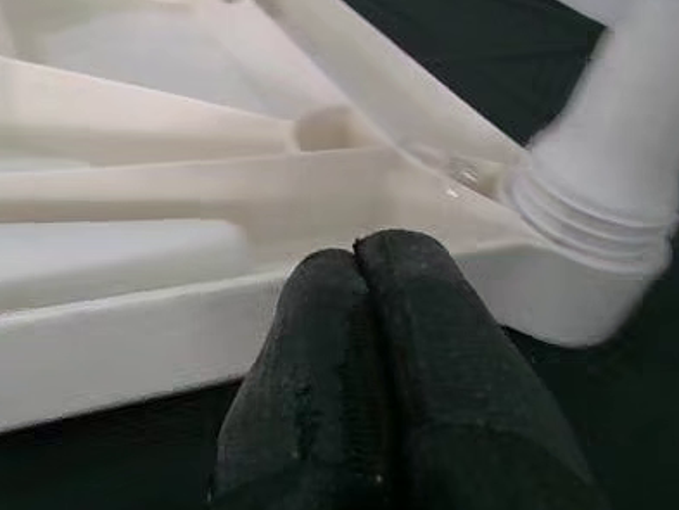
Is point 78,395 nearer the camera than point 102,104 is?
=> Yes
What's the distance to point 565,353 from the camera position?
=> About 264 mm
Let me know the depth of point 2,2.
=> About 328 mm
